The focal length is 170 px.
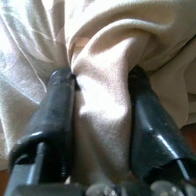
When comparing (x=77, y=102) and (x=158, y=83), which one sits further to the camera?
(x=158, y=83)

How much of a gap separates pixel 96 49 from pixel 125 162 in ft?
0.15

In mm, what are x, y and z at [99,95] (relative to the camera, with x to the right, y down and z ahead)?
(0, -1, 65)

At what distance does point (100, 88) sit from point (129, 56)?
0.67 inches

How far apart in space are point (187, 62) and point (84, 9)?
0.07 meters

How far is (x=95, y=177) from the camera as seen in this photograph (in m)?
0.06

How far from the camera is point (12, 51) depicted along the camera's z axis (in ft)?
0.28

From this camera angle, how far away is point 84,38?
72mm

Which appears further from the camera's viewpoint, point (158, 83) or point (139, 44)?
point (158, 83)

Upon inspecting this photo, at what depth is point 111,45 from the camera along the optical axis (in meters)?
0.07

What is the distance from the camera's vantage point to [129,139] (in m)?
0.06

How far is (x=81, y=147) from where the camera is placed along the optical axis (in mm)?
62

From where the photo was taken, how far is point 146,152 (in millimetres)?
56

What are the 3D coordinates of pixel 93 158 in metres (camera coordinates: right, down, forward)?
(-0.002, 0.023, 0.061)

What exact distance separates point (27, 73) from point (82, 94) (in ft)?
0.12

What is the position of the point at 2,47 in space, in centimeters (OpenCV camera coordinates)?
(-5.2, -2.8, 8.8)

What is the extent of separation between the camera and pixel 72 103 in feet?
0.21

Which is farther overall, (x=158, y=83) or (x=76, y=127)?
(x=158, y=83)

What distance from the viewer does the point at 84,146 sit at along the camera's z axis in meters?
0.06

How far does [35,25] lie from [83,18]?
0.03 meters
